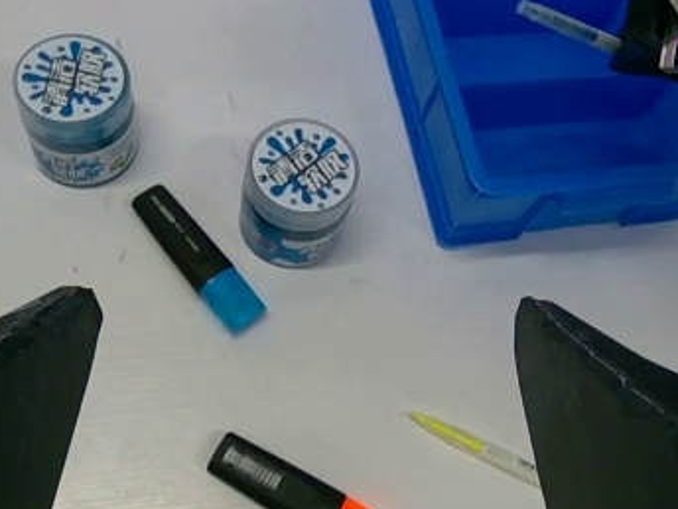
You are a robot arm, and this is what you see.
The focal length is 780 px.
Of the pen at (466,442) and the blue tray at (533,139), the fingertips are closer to the pen.
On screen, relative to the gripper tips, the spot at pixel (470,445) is lower.
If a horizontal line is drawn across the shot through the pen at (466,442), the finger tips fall above it.
